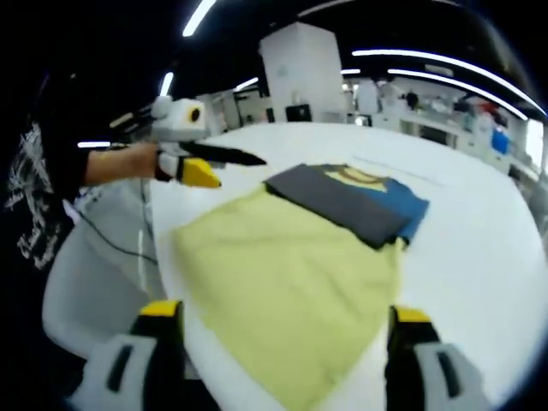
Query: Any idea how far the surface at (282, 255) is from the surface at (258, 128) (inches)?
Result: about 60.4 inches
Query: How much distance separates the camera from the surface at (360, 351) (inches)?
Result: about 4.9 inches
Query: Find the distance between the surface at (258, 128) and the camera. Use inches.
Result: about 57.5 inches
Query: Distance of the surface at (131, 169) from the lens (inches)?
Result: about 8.0 inches
Query: From this vantage point, how far off is the surface at (271, 339) (inches)?
Result: about 6.0 inches
Query: From the camera, how far is the surface at (359, 312) (inches)?
Result: about 6.2 inches
